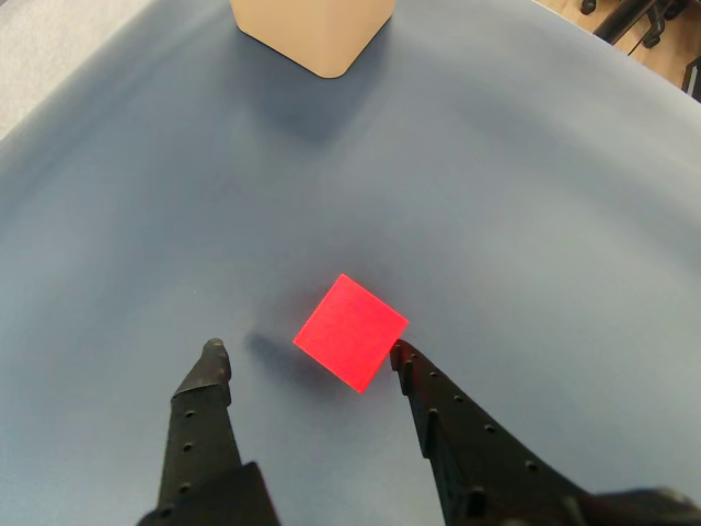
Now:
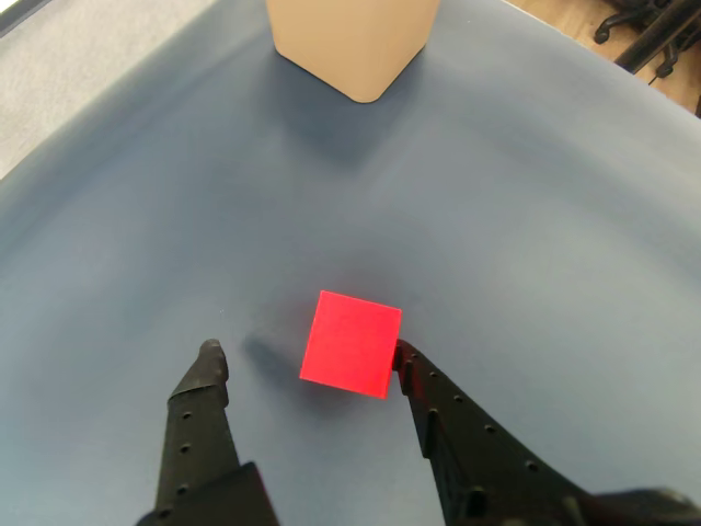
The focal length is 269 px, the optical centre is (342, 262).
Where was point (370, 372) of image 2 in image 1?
moved
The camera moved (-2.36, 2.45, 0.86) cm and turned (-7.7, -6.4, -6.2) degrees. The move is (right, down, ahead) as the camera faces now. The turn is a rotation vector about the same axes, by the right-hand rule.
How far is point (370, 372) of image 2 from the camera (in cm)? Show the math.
In image 1: it moved, so can't triangulate
Estimated depth: about 11.1 cm
